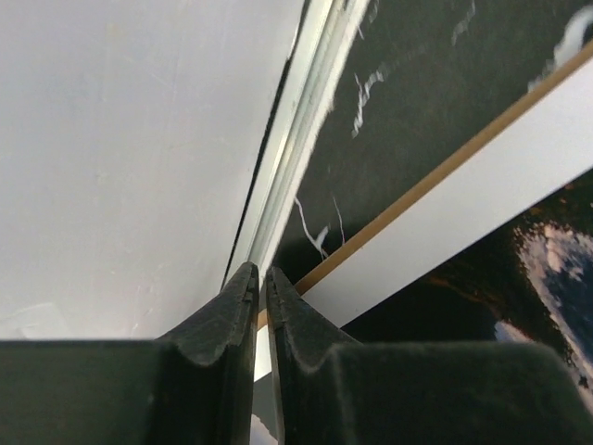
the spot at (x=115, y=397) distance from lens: 0.030 metres
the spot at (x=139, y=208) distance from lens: 0.157 metres
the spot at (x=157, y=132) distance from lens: 0.143 metres
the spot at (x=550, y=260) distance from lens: 0.092 metres
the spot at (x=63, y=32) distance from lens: 0.102 metres
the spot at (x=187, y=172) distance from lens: 0.167 metres
